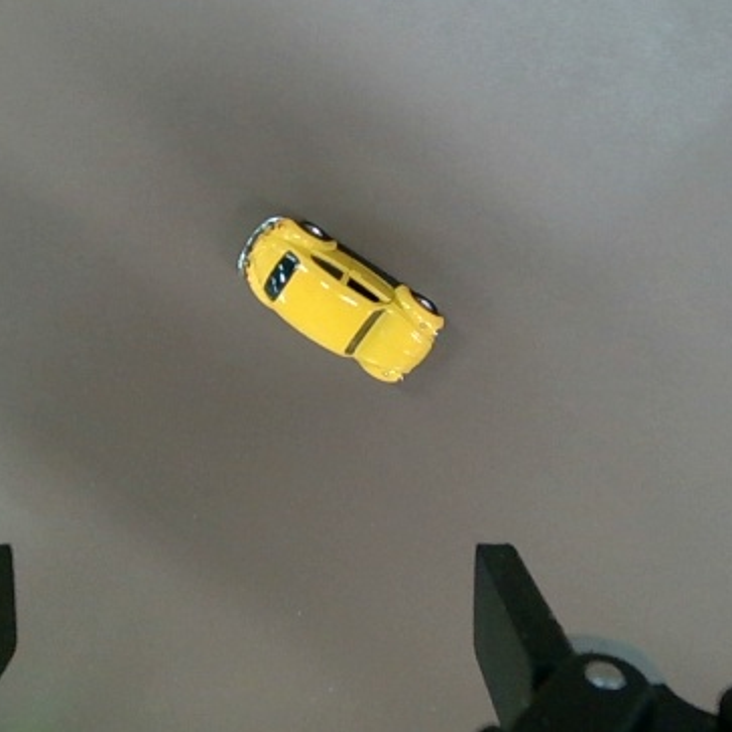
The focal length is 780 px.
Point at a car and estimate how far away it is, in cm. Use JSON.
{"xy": [341, 301], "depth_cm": 38.3}
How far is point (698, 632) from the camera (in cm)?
44.7
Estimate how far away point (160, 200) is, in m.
0.420
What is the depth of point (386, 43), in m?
0.379
